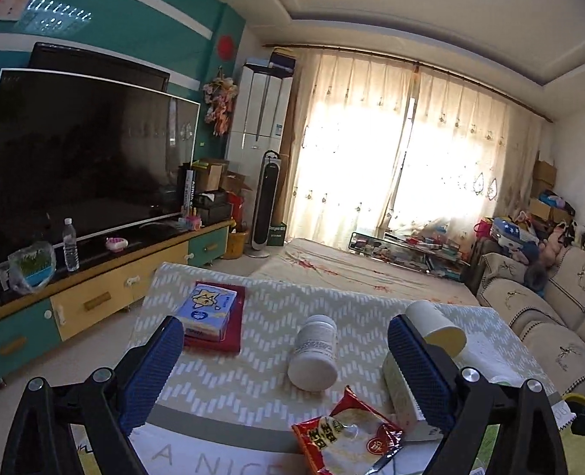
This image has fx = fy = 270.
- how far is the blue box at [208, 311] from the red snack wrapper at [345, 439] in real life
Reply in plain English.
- Going straight from the red snack wrapper at [345, 439] to the blue box at [208, 311] covers 19.0 centimetres.
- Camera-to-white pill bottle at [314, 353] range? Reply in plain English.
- Along the camera's viewing axis, the white pill bottle at [314, 353] is 22.3 centimetres out.
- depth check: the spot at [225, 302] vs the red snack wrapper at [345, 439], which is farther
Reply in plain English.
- Comparing the red snack wrapper at [345, 439] and the spot at [225, 302], the more distant object is the spot at [225, 302].
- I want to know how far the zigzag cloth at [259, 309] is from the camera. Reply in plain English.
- From the viewpoint of this photo, the zigzag cloth at [259, 309] is 34.1 centimetres away.
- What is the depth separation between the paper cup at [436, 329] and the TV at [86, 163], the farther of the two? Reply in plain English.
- Depth-wise, the TV at [86, 163] exceeds the paper cup at [436, 329] by 75.4 centimetres.
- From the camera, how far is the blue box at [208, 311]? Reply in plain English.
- The camera is separated from the blue box at [208, 311] by 27.2 centimetres.
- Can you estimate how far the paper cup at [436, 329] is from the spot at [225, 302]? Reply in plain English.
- The paper cup at [436, 329] lies at a distance from the spot at [225, 302] of about 25.1 centimetres.
